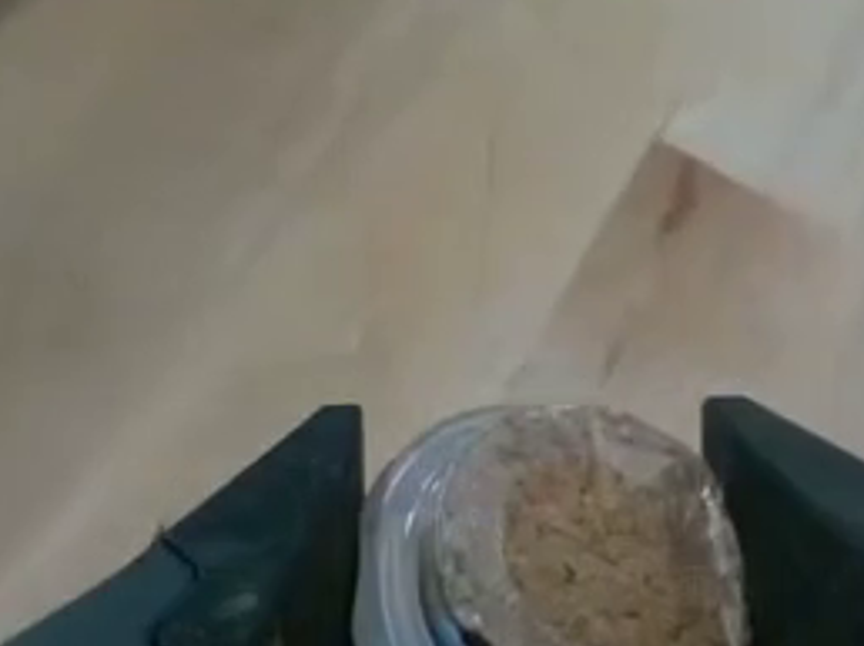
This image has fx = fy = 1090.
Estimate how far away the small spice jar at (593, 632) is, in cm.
8.7
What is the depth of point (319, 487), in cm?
8.5
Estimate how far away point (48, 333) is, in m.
0.158
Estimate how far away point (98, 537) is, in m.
0.144
